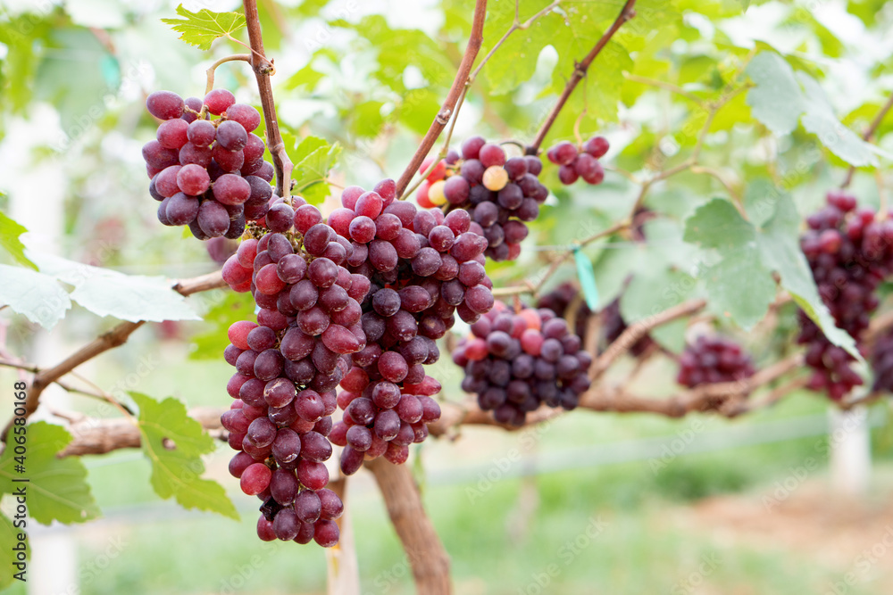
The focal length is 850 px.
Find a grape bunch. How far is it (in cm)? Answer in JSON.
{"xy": [290, 368], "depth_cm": 50.5}
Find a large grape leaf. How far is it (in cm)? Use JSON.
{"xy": [117, 291], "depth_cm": 63.8}
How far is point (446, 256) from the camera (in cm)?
54.2
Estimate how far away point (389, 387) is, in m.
0.536
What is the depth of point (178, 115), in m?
0.500
